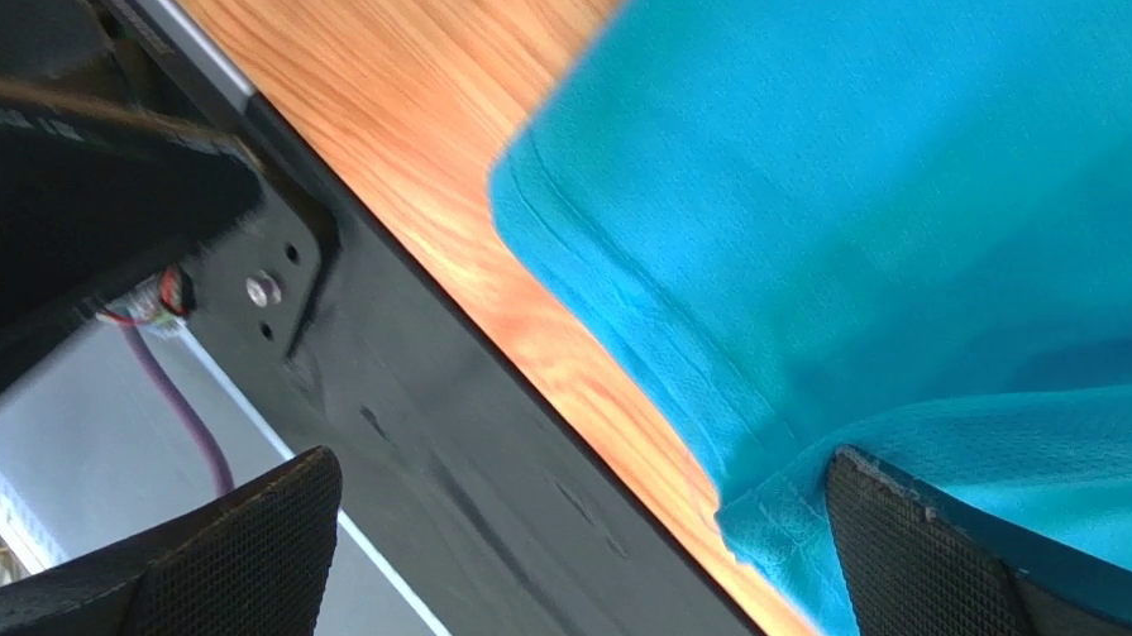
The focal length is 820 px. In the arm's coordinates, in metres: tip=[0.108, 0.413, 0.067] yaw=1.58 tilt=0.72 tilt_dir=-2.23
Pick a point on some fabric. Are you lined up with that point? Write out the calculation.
Fabric: at (953, 183)
Spot straight below the gripper: (709, 358)
Gap right in the image ≈ 0.043 m
Gap up in the image ≈ 0.045 m
Image right, in the arm's axes = (cos(yaw), sin(yaw)) = (cos(1.58), sin(1.58)) = (-0.009, 1.000)
Image up, in the arm's axes = (-sin(yaw), cos(yaw)) = (-1.000, -0.009)
Move = gap right × image right + gap up × image up = 0.043 × (-0.009, 1.000) + 0.045 × (-1.000, -0.009) = (-0.045, 0.043) m
Goal = tip + move = (0.108, 0.413) + (-0.045, 0.043) = (0.063, 0.456) m
Distance to move = √((-0.045)² + 0.043²) = 0.062 m
Lined up (within 0.02 m)? 0.062 ≥ 0.02, so no
